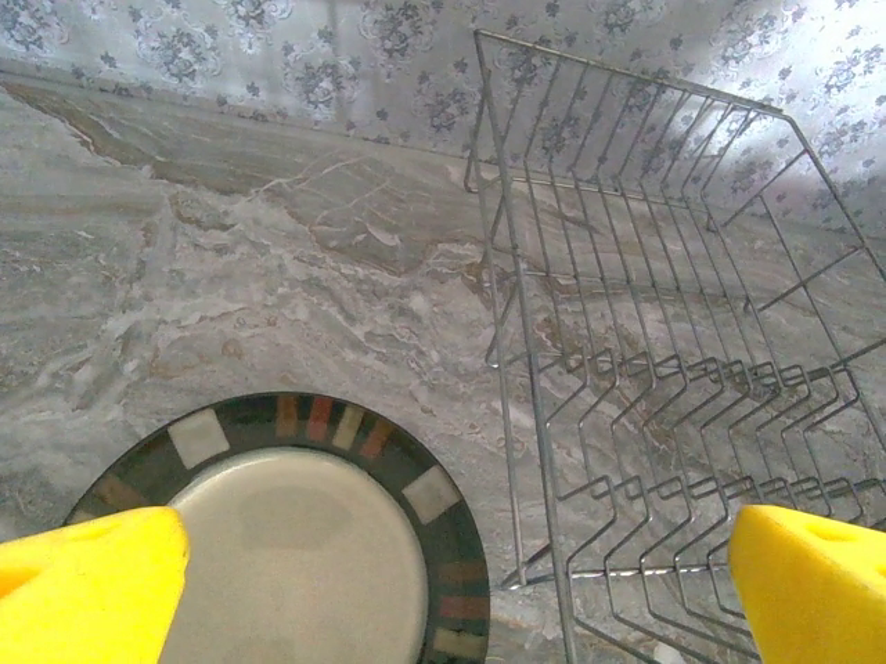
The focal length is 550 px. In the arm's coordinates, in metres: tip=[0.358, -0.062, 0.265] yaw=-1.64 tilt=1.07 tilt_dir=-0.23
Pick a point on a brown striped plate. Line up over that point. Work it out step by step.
Brown striped plate: pixel (305, 554)
Where the gripper would land: (332, 649)
Error right in the image: about -0.020 m
Error up in the image: about 0.047 m
Image right, in the arm's axes = (cos(yaw), sin(yaw)) = (cos(-1.64), sin(-1.64)) = (-0.069, -0.998)
Image up, in the arm's axes = (-sin(yaw), cos(yaw)) = (0.998, -0.069)
Move = error right * image right + error up * image up = -0.020 * (-0.069, -0.998) + 0.047 * (0.998, -0.069) = (0.048, 0.017) m
New position = tip + move = (0.358, -0.062) + (0.048, 0.017) = (0.406, -0.045) m
Distance to move = sqrt(0.048^2 + 0.017^2) = 0.051 m
Lined up to begin with (within 0.02 m)? 0.051 >= 0.02, so no
